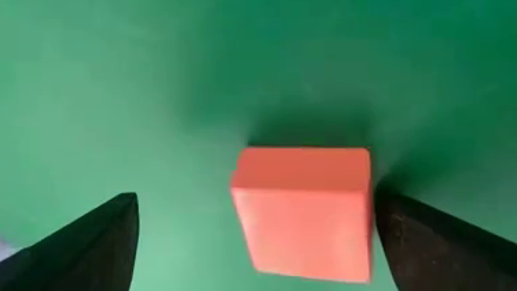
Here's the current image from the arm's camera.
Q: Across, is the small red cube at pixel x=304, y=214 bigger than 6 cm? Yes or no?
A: No
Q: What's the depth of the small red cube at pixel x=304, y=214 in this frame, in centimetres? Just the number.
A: 9.9
